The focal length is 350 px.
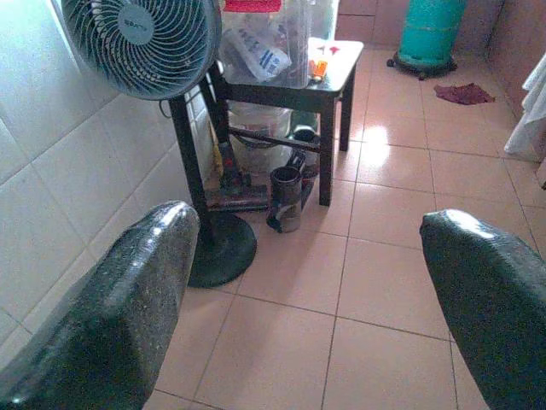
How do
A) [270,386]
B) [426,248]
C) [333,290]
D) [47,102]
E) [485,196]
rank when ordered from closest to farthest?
[426,248] → [47,102] → [270,386] → [333,290] → [485,196]

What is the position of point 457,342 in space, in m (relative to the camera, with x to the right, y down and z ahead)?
(0.044, 0.034, 0.082)

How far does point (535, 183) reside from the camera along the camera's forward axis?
109.9 cm

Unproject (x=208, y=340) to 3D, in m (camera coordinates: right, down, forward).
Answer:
(-0.151, 0.328, 0.818)

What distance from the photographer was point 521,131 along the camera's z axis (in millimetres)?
1154

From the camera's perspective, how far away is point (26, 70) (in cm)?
53.2

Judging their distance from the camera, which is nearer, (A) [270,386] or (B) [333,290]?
(A) [270,386]

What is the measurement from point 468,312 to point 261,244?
0.920 metres

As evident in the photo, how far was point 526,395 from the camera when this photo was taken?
0.063m

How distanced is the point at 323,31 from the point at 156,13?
0.580 meters

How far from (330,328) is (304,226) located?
31.0 cm

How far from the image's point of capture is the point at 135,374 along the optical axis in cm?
6.3

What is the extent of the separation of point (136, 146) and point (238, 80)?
304mm

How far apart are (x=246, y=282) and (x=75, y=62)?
615 millimetres

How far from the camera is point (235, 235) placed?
99.2 centimetres

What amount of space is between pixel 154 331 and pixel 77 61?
691mm

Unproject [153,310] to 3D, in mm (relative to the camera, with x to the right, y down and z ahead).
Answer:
(-24, 22, 69)

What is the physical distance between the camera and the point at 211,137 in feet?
3.833

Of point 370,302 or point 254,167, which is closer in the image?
point 370,302

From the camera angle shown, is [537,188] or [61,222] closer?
[61,222]

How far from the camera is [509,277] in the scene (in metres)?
0.065

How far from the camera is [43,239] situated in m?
0.596

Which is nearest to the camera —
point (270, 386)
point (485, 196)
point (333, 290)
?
point (270, 386)
